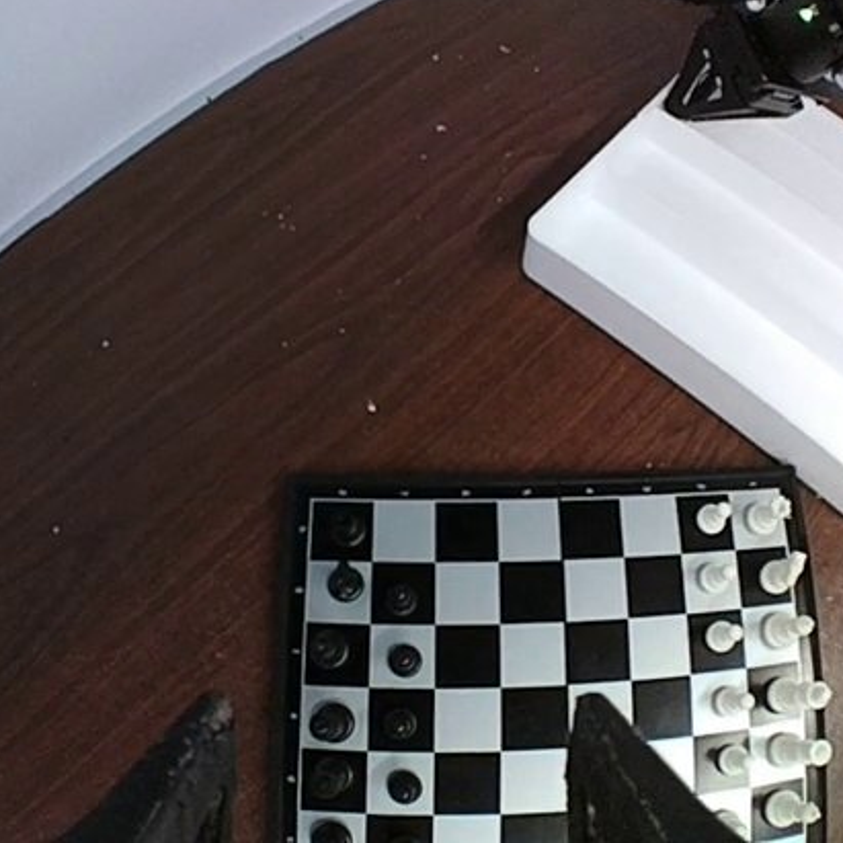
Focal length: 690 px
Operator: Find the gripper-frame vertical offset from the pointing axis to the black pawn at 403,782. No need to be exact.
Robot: Down by 21 centimetres.
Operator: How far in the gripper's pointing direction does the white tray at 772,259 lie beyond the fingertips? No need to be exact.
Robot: Approximately 35 centimetres.
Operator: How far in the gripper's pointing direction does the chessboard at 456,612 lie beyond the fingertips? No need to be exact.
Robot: Approximately 18 centimetres.
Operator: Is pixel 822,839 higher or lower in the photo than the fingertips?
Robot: Lower.
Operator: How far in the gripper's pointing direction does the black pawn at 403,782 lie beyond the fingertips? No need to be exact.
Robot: Approximately 12 centimetres.
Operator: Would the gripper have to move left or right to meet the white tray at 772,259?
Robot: Right.
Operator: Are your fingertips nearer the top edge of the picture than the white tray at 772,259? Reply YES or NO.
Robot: NO.
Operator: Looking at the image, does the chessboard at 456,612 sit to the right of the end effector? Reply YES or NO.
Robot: YES.
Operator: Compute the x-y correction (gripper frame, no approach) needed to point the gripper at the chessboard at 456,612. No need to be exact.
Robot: Right by 3 centimetres, then down by 15 centimetres.
